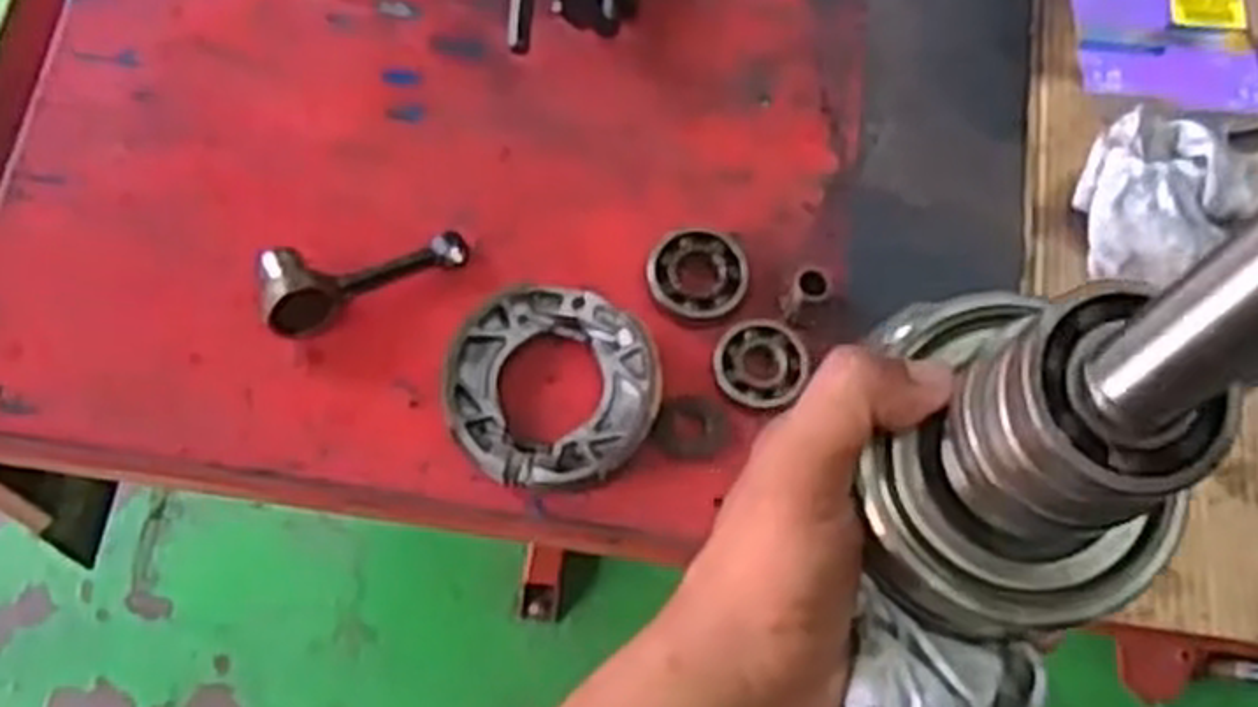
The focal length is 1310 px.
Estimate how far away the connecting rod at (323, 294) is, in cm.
77.2
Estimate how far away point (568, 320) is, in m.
0.741
